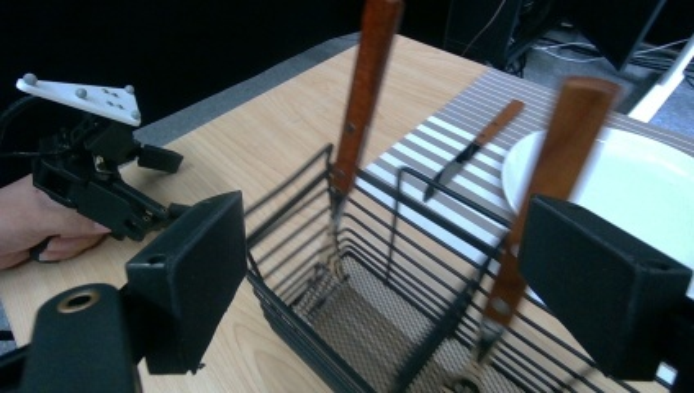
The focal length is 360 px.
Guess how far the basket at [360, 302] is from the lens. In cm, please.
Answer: about 28 centimetres
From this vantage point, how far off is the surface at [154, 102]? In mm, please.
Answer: about 1170 millimetres
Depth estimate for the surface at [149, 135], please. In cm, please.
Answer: about 139 centimetres
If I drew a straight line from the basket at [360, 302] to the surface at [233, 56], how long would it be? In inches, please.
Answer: about 48 inches
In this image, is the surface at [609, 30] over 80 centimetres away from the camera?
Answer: yes
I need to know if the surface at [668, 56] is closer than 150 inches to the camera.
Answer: yes
